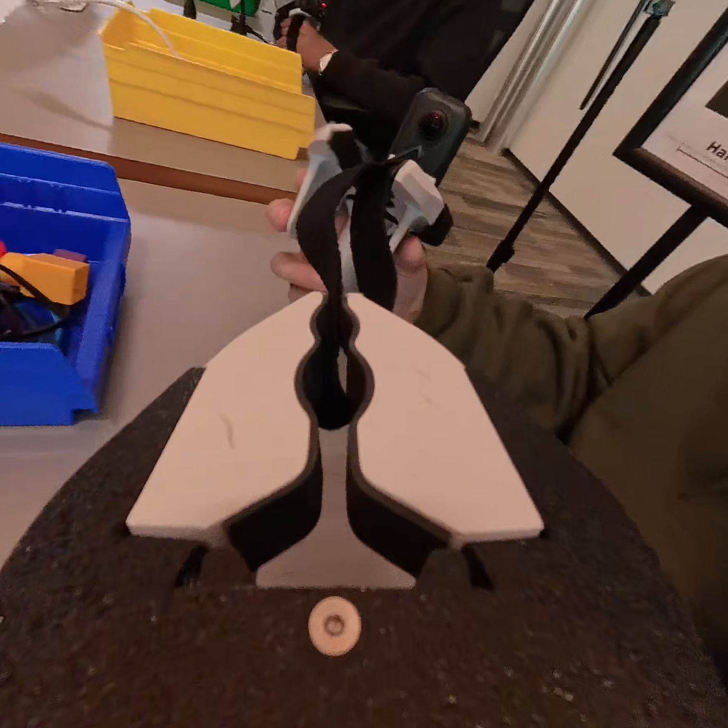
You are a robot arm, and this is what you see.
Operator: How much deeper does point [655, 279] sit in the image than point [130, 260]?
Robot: 82.4 inches
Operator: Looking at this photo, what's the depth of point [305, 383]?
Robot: 3.7 inches
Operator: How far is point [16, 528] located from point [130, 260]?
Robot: 10.6 inches
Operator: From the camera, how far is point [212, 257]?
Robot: 18.3 inches
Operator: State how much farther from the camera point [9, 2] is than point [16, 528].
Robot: 16.5 inches
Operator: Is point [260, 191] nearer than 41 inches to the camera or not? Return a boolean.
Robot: true
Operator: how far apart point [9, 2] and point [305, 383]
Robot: 42.3 inches
